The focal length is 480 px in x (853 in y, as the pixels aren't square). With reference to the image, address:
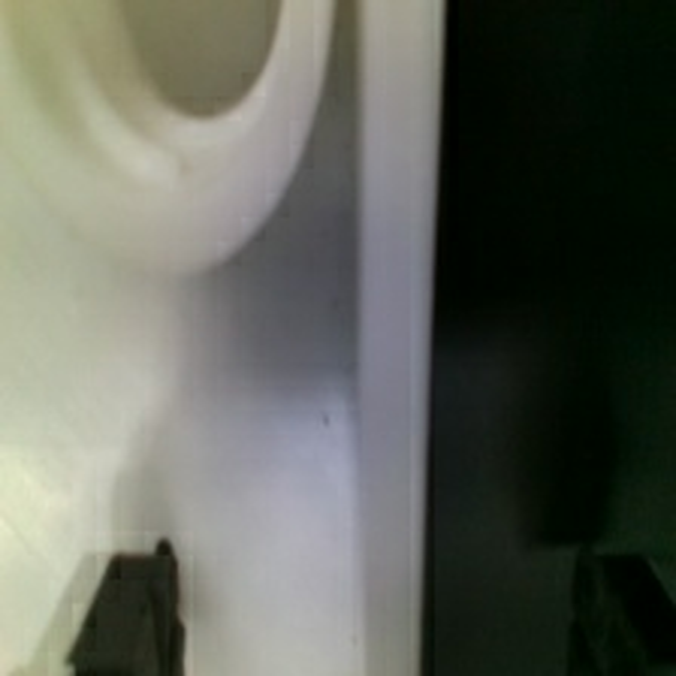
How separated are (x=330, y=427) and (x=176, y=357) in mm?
28

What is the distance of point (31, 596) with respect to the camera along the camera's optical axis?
0.305 feet

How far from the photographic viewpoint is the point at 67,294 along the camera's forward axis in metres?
0.081

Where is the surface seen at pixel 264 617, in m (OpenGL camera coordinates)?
(-0.016, -0.032, -0.097)

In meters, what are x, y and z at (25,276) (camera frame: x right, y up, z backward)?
(-0.053, 0.005, -0.080)

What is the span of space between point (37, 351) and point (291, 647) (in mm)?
57

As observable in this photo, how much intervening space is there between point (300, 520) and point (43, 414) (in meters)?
0.048

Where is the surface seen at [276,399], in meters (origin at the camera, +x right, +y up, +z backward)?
(-0.012, -0.007, -0.087)

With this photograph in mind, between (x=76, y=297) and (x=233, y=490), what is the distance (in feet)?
0.109

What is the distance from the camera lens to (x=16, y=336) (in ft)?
0.271

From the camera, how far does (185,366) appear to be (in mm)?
85

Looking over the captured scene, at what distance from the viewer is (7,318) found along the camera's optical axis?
0.269ft

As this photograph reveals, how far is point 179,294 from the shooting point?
0.082 m

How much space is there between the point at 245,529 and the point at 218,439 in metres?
0.012

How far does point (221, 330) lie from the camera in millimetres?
84

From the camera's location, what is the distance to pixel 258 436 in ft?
0.289

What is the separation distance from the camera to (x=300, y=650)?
0.099 m

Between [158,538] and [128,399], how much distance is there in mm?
17
